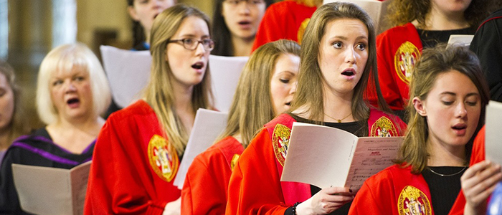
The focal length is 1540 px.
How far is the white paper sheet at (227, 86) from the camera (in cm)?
828.1
